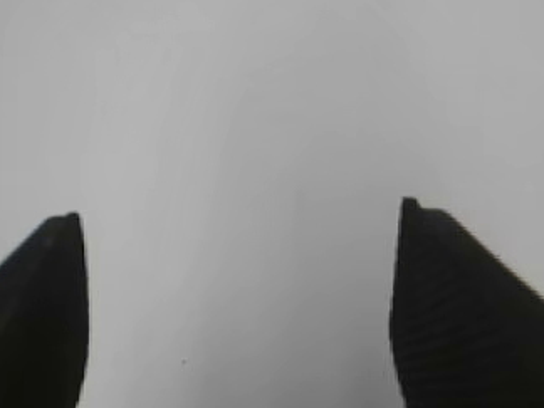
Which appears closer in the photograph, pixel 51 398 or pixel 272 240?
pixel 51 398

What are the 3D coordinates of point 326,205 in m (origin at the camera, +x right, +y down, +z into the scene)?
(0.025, 0.001, 0.375)

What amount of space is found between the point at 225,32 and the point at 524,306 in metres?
0.343

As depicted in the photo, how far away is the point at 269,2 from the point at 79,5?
3.93 inches

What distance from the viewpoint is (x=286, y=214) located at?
37.3cm

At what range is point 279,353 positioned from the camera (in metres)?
0.344

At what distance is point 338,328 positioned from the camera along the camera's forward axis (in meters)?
0.351

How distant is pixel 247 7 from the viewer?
42.6 cm

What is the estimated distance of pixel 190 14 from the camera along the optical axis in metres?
0.423

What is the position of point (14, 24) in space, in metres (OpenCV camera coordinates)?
(-0.132, -0.091, 0.412)

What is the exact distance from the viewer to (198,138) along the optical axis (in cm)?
38.8

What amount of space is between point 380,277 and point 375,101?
9.1 centimetres

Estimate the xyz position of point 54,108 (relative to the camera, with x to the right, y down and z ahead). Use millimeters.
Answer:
(-104, -46, 390)

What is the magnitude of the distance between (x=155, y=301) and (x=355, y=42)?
16.7 cm

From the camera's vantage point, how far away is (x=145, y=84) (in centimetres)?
40.0

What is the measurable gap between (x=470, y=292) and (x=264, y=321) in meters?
0.259

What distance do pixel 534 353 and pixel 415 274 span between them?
0.028 m

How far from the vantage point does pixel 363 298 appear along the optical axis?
35.7 centimetres

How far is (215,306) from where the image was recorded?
0.352 m

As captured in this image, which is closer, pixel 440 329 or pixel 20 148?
pixel 440 329

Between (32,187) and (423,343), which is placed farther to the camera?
(32,187)
